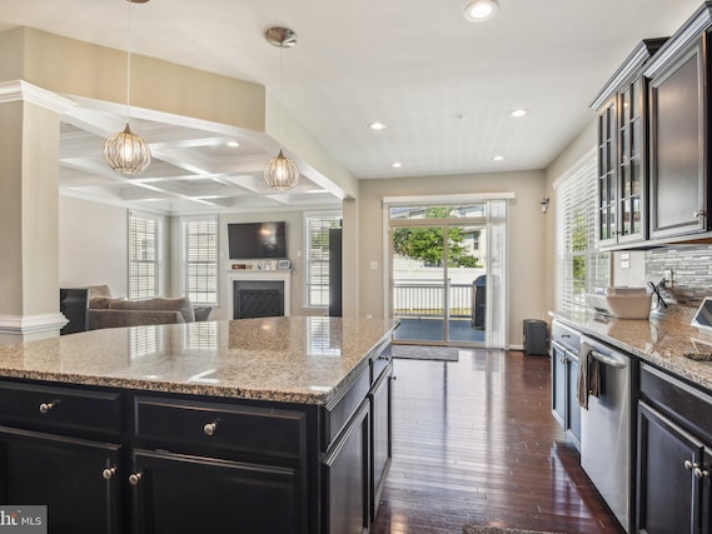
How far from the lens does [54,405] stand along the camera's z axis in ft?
4.15

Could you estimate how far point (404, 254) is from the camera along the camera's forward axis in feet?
20.3

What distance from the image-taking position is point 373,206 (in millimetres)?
6169

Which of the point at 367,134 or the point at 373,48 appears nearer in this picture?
the point at 373,48

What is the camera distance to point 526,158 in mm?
4997

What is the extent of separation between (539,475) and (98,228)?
24.7ft

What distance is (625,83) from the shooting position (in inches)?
91.7

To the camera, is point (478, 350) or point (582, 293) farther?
point (478, 350)

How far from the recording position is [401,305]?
21.4 feet

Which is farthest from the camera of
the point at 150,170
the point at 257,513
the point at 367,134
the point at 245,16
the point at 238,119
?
the point at 150,170

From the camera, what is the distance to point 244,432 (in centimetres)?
110

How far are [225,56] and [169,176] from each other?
123 inches

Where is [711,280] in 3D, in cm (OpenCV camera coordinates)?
(201, 8, 213)

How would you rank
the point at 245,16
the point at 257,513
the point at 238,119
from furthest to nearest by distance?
1. the point at 238,119
2. the point at 245,16
3. the point at 257,513

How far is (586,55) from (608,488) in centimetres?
263

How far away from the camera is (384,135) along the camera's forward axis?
13.7 ft

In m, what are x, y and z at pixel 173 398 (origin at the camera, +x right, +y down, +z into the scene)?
(-0.56, 0.40, 1.17)

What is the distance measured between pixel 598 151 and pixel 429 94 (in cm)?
137

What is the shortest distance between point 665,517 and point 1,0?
4020 millimetres

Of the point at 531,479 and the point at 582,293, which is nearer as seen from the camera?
the point at 531,479

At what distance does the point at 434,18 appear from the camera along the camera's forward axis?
219cm

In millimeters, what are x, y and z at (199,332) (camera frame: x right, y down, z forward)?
(-814, 339, 1991)

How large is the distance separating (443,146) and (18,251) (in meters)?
4.04
